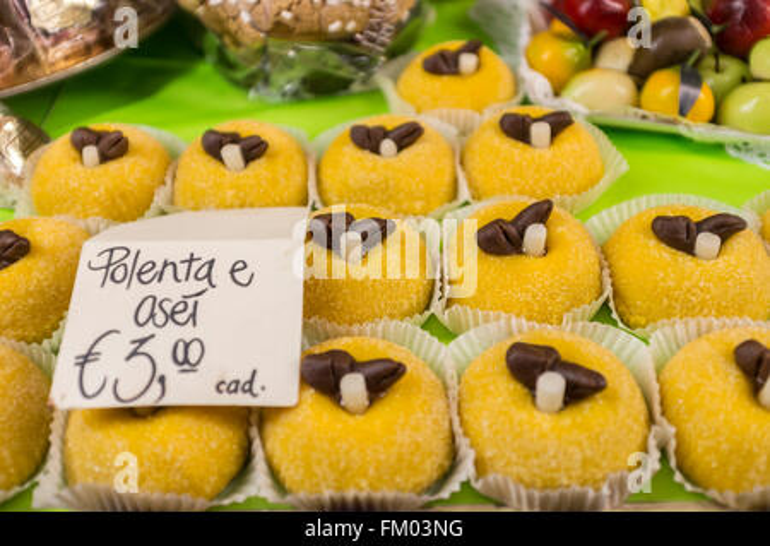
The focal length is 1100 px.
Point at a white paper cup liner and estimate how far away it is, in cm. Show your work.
Position in the image: (130, 500)
Edges: (40, 483), (257, 486)
Span in pixels = √((257 − 40)² + (486 − 483)²) = 217 px
True span ≈ 7.1 cm
Depth = focal length × true span / span in pixels = 1100 × 7.1 / 217 = 36.0 cm
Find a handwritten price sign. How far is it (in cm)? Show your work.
Position in the image: (185, 314)
Edges: (59, 358), (298, 276)
Span in pixels = √((298 − 59)² + (358 − 276)²) = 253 px
True span ≈ 8.7 cm
Depth = focal length × true span / span in pixels = 1100 × 8.7 / 253 = 37.8 cm
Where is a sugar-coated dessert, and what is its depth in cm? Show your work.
Position in the image: (361, 421)
Edges: (262, 439), (447, 406)
Span in pixels = √((447 − 262)² + (439 − 406)²) = 188 px
True span ≈ 6.2 cm
Depth = focal length × true span / span in pixels = 1100 × 6.2 / 188 = 36.3 cm
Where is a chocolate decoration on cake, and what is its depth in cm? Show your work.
Position in the image: (346, 365)
Edges: (300, 370), (401, 377)
Span in pixels = √((401 − 300)² + (377 − 370)²) = 101 px
True span ≈ 3.3 cm
Depth = focal length × true span / span in pixels = 1100 × 3.3 / 101 = 35.9 cm
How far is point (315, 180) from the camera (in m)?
0.492
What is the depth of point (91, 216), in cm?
46.7
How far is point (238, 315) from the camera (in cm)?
38.1
